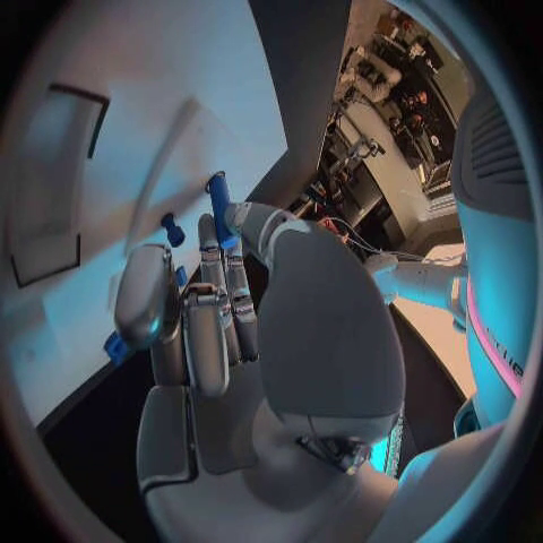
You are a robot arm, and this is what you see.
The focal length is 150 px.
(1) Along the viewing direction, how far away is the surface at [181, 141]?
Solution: 7.0 centimetres
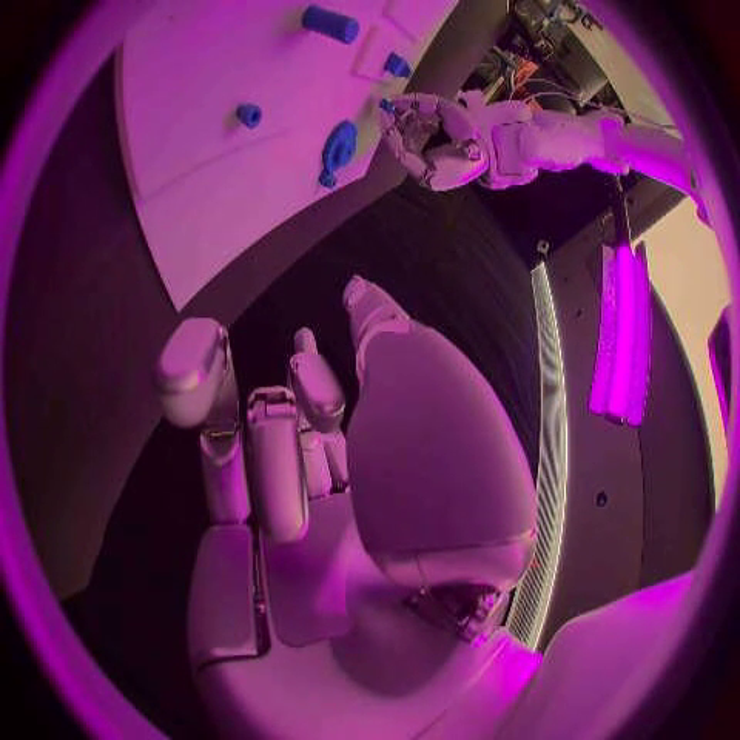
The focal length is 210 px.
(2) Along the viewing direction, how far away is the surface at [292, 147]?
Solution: 16.1 centimetres
